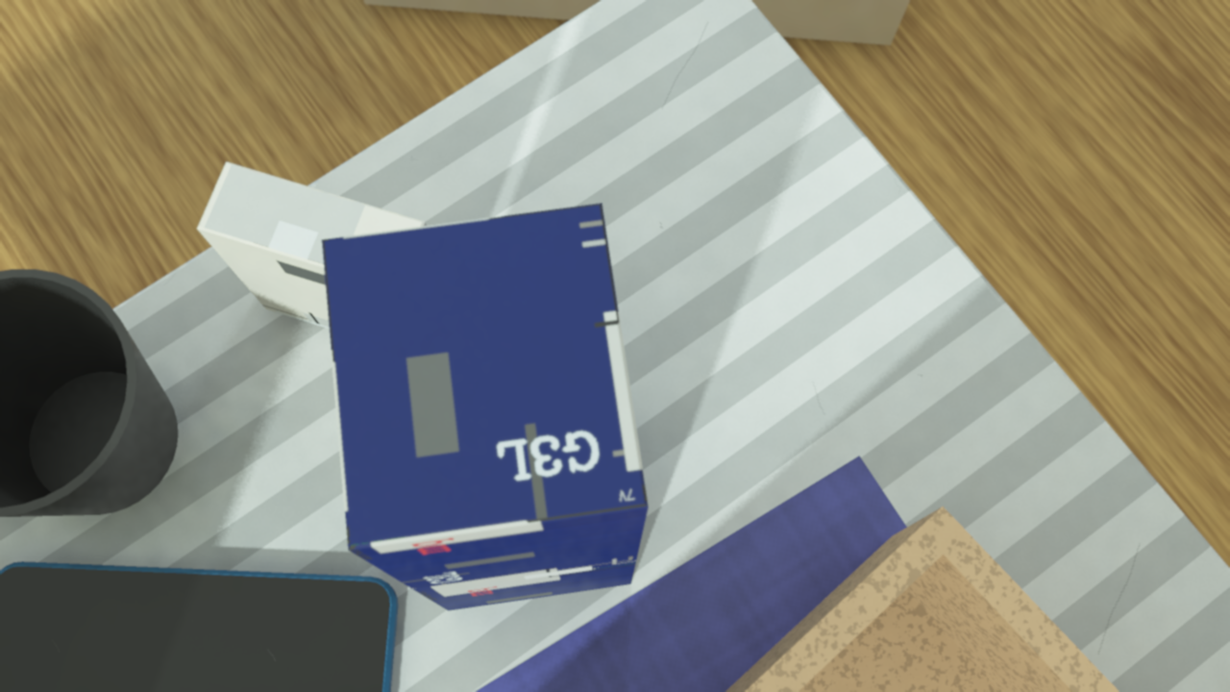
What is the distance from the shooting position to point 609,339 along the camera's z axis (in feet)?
0.982

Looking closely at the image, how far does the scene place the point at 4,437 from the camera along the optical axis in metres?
0.468

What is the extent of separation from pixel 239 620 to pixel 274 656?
0.019m

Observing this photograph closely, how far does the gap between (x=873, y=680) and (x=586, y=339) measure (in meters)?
0.229

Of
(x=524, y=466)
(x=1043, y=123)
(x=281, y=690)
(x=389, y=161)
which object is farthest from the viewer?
(x=1043, y=123)

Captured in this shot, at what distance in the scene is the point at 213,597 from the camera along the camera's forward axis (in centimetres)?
46.3

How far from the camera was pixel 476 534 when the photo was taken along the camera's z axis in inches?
11.49

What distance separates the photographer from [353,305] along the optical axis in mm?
301

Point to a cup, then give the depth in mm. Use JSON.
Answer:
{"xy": [75, 403], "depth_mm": 487}

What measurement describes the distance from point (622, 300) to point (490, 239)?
0.662 ft

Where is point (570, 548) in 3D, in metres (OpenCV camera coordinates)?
(-0.012, 0.055, 0.341)

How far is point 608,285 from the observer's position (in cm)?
30.3

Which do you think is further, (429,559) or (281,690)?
(281,690)

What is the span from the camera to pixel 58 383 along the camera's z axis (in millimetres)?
486

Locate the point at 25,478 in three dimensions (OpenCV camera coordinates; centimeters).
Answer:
(-22.0, 4.9, 47.0)

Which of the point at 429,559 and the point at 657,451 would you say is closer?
the point at 429,559

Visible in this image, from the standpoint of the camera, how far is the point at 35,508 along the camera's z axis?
0.399m

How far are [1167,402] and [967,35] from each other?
472mm
